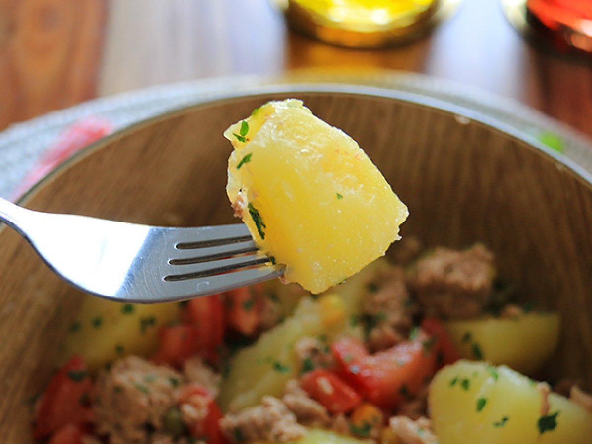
Q1. I'm wondering whether the chunk of boiled potato located at (x=310, y=195) is less wide than 2 centimetres. Format: JSON
A1. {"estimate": false}

Q2. check: width of the shredded tuna chunk located at (x=454, y=281) < 6 centimetres? Format: JSON
A2. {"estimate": true}

Q3. Which sits further from the lens, the shredded tuna chunk located at (x=454, y=281) or the chopped parsley located at (x=257, y=220)? Format: JSON
A3. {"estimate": "shredded tuna chunk"}

Q4. What distance separates the chopped parsley located at (x=257, y=220) from the shredded tuna chunk located at (x=454, y=281), in cm? No need to be exact. Format: JSON
A4. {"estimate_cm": 10}

Q5. wondering how long the diced tomato located at (x=397, y=371) is
(in cm) No need to be exact. Format: JSON
A5. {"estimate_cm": 3}

